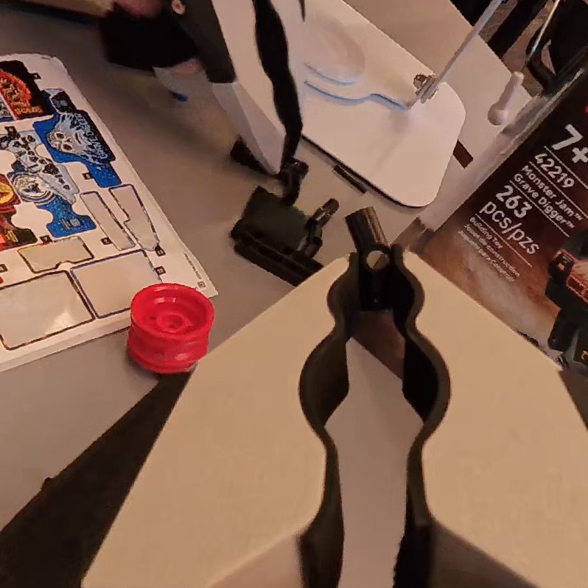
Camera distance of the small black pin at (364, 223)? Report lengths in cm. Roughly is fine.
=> 15 cm
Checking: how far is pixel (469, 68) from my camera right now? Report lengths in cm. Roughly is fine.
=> 52 cm
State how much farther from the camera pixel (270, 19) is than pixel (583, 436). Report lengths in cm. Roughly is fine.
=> 22 cm
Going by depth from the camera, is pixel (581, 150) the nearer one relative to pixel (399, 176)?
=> yes
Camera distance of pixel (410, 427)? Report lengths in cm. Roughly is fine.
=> 28 cm
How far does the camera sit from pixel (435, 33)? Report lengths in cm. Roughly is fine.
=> 52 cm
